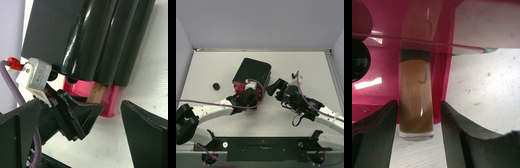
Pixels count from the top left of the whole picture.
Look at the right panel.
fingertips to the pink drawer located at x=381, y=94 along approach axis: 3 centimetres
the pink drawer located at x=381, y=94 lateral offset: left by 5 centimetres
